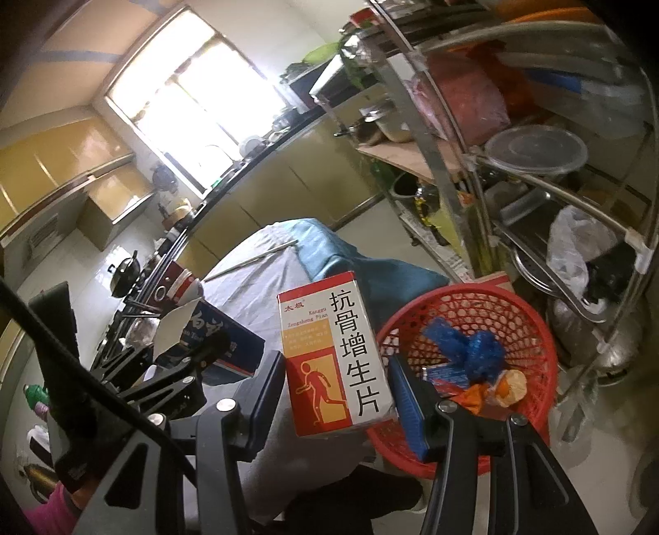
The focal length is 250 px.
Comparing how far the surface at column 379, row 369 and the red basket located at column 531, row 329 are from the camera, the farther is the red basket located at column 531, row 329.
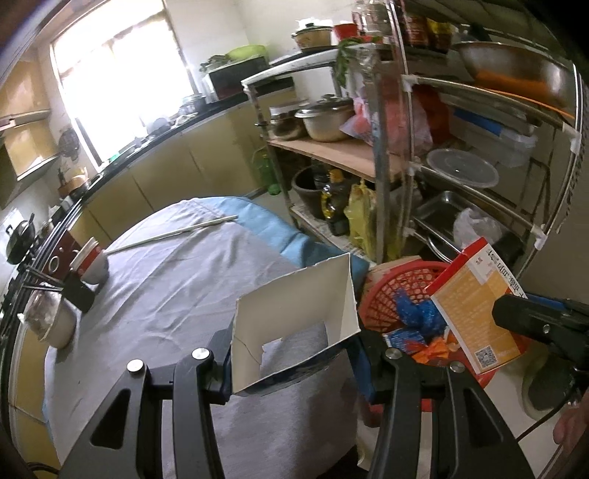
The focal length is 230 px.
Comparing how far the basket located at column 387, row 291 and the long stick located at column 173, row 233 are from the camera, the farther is the long stick.
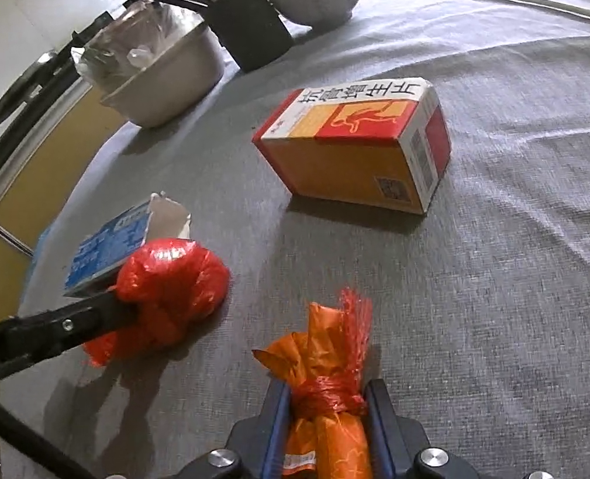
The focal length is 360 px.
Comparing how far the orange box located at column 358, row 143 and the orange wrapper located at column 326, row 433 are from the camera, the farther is the orange box.
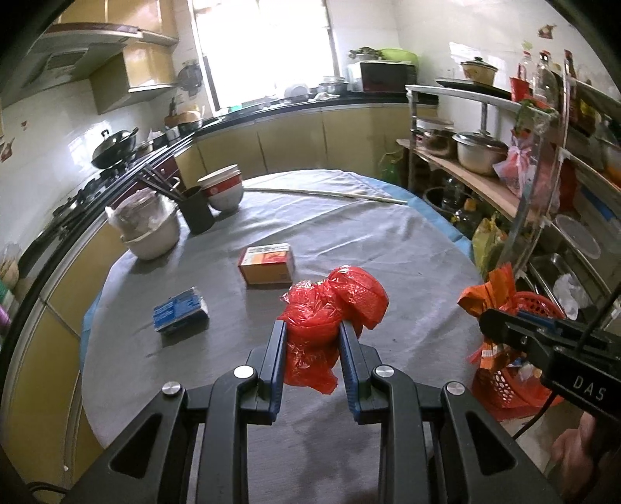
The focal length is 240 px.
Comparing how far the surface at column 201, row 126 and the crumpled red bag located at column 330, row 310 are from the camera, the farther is the surface at column 201, row 126.
